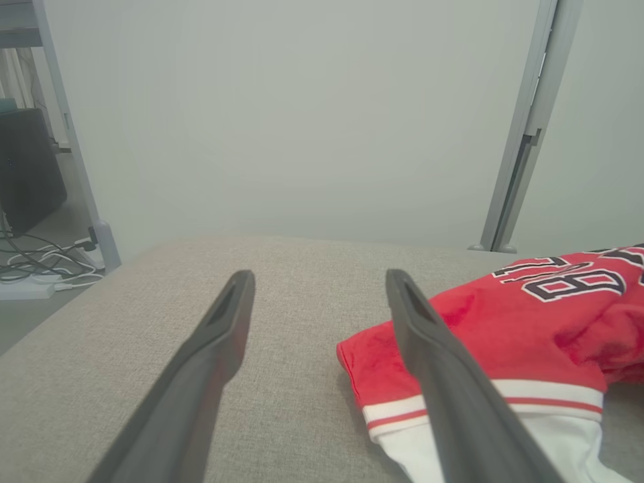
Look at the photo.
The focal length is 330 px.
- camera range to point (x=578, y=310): 20.6 cm.
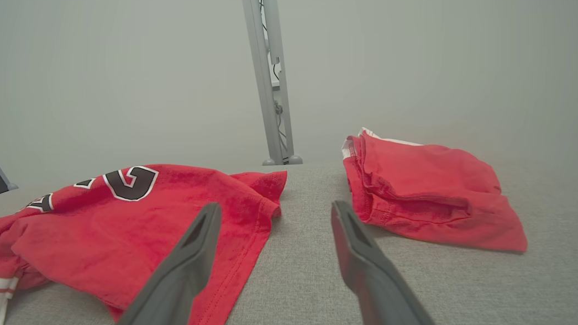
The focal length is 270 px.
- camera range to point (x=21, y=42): 66.6 cm.
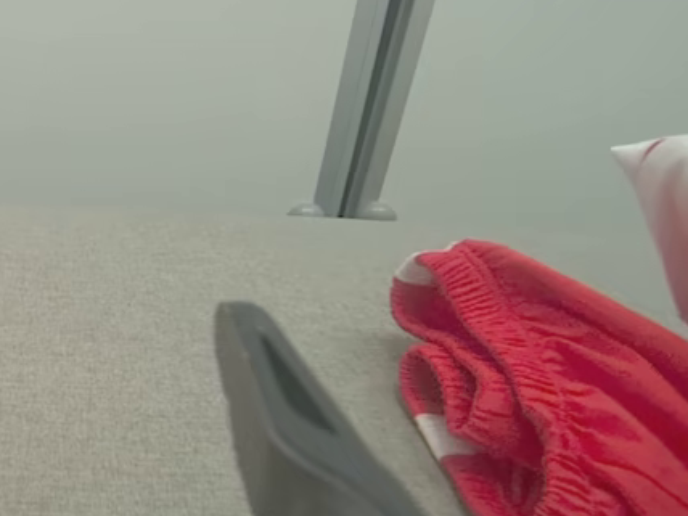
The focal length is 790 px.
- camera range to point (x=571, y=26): 83.5 cm.
